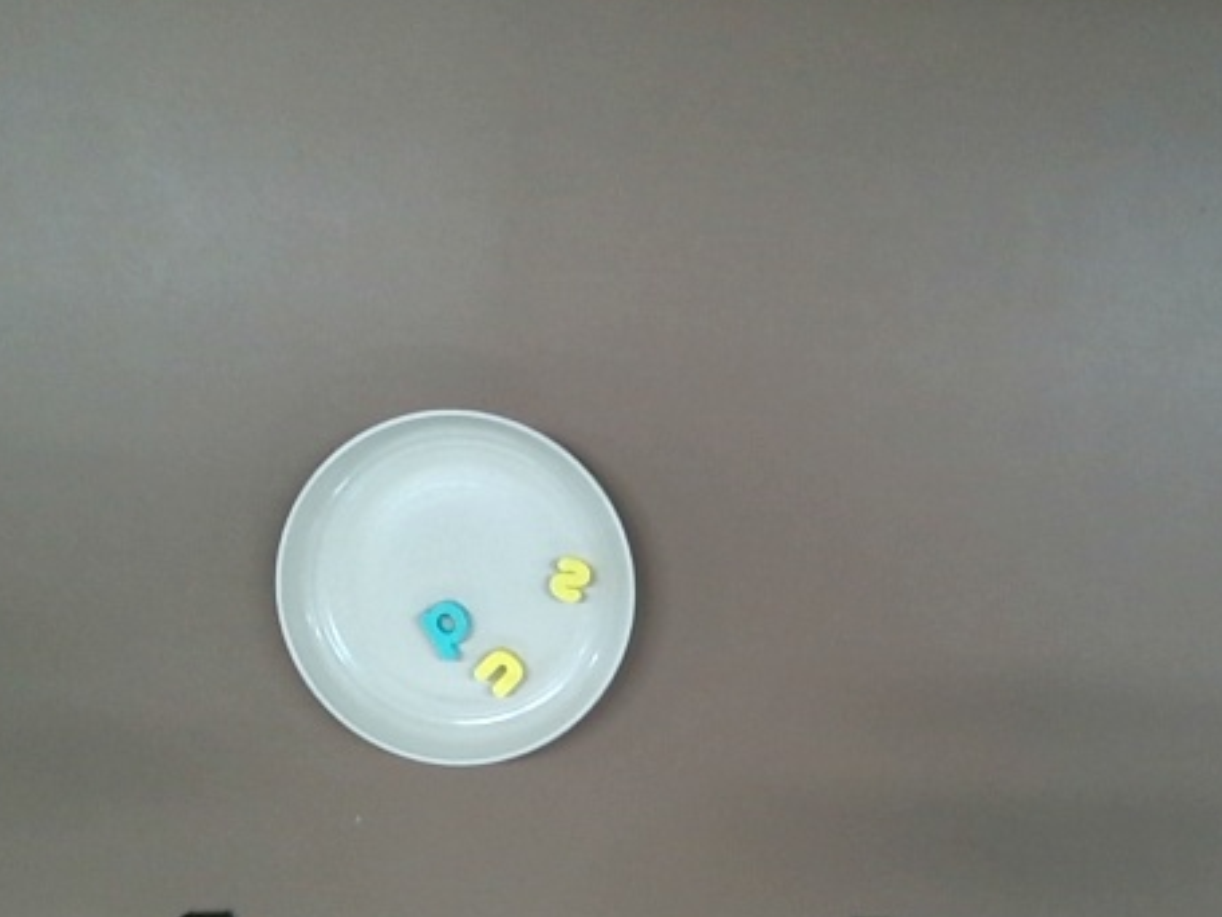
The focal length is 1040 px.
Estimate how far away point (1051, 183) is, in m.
0.554
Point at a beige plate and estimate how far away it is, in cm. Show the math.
Location: (360, 492)
Edges: (277, 588), (636, 588)
Size in pixels = 636 - 277 = 359 px
Real size ≈ 20.0 cm
Depth = focal length · real size / size in pixels = 1040 · 20.0 / 359 = 57.9 cm
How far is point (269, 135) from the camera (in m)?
0.559
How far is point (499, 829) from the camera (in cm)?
61.7
